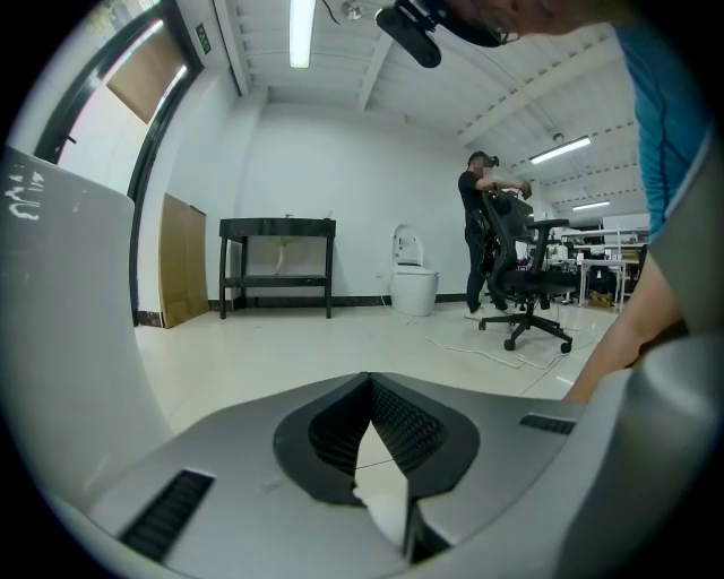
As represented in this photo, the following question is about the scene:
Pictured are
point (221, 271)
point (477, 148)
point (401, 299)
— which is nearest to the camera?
point (221, 271)

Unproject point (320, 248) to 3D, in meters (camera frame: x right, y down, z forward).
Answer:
(-0.490, -0.410, 1.831)

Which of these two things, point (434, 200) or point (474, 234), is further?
point (434, 200)

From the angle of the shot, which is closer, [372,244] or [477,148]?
[372,244]

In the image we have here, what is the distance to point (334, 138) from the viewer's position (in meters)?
1.744

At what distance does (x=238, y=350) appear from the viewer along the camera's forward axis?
2.473ft

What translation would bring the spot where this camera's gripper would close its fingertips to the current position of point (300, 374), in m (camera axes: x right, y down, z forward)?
(-0.269, 0.310, 0.509)

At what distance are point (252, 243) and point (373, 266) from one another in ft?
4.628

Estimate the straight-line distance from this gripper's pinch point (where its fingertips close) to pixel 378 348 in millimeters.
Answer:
841

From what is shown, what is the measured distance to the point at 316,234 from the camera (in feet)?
4.426

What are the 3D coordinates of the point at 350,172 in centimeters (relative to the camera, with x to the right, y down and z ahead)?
(-18.0, -136.5, 184.0)

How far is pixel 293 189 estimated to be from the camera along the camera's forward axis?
1.702 m

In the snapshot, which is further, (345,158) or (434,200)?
(434,200)

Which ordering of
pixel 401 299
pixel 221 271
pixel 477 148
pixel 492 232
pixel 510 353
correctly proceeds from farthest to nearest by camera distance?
pixel 477 148, pixel 401 299, pixel 221 271, pixel 492 232, pixel 510 353

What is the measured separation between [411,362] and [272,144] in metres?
2.595

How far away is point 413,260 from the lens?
6.563ft

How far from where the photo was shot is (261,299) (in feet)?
5.752

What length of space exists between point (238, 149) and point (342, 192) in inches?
51.85

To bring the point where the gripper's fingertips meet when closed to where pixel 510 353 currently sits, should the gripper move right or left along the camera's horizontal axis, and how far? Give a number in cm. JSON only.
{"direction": "right", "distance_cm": 80.2}

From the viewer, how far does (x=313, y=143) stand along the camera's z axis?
168.9cm

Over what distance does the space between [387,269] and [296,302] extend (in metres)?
1.142

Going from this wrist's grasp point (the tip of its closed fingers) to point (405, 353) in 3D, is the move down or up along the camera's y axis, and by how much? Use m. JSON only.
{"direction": "down", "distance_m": 0.302}

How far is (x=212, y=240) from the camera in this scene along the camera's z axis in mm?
1363

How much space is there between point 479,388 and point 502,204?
125.6 cm

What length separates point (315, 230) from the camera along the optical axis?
1.345m

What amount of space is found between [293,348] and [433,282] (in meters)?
1.282

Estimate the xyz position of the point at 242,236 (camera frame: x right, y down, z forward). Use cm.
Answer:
(-132.6, -52.4, 158.4)
